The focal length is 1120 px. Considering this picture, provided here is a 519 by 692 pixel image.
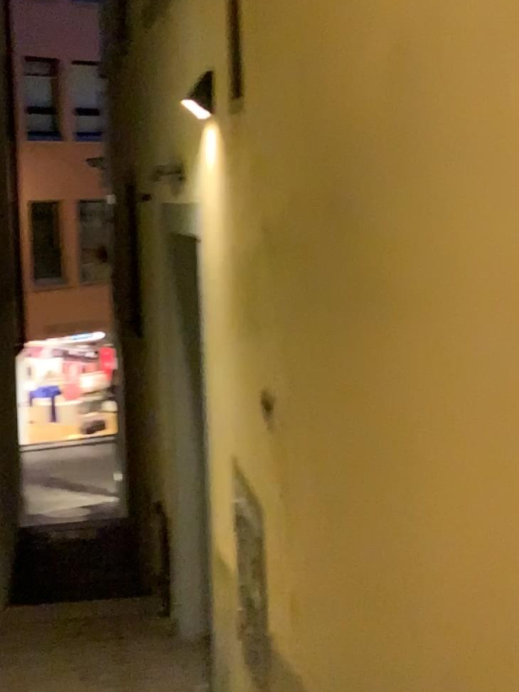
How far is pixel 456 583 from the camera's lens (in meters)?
1.92

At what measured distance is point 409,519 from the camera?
87.0 inches

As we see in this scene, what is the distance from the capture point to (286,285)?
125 inches

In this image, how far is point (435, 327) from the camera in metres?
1.95

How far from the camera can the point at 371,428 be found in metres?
2.37

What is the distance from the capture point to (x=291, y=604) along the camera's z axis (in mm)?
3368

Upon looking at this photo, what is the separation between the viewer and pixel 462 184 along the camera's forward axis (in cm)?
176

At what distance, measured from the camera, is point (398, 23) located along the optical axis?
201cm

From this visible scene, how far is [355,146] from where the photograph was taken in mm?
2275

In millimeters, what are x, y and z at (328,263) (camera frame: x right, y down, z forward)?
(175, -207, 2833)
